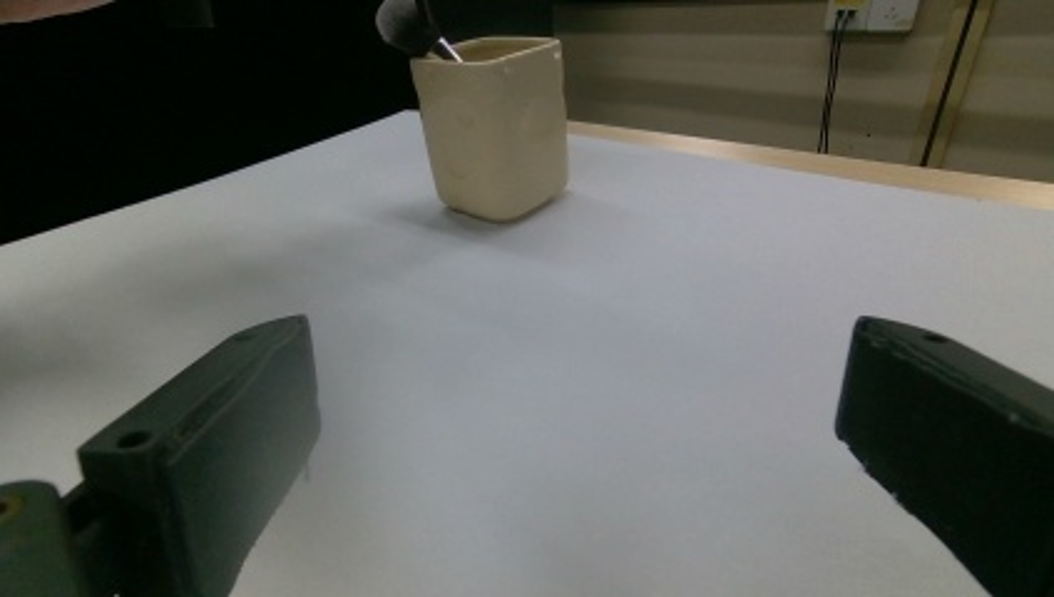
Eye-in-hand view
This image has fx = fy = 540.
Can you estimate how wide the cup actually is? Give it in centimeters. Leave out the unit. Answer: 9.6
